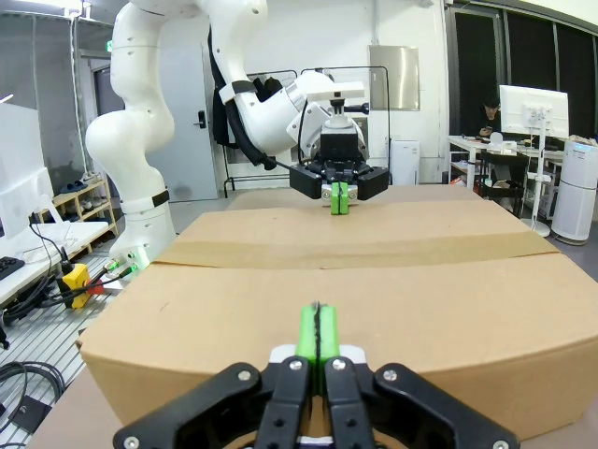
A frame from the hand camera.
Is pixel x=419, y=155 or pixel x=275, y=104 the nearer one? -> Pixel x=275, y=104
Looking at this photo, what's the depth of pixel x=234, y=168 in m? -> 4.14 meters
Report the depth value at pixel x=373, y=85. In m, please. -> 3.53 meters
